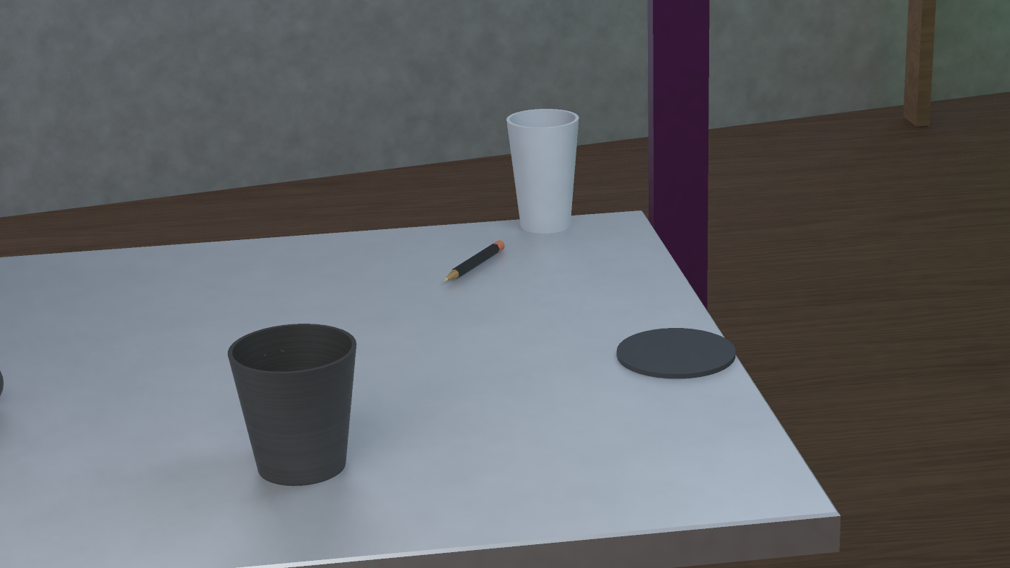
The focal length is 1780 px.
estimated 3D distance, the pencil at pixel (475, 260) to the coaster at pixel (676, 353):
0.3 meters
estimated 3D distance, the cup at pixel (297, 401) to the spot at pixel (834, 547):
0.4 meters
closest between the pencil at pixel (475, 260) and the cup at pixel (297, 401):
the cup
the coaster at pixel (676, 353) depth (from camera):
1.4 meters
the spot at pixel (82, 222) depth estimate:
4.1 meters
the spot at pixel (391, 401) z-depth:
1.3 meters
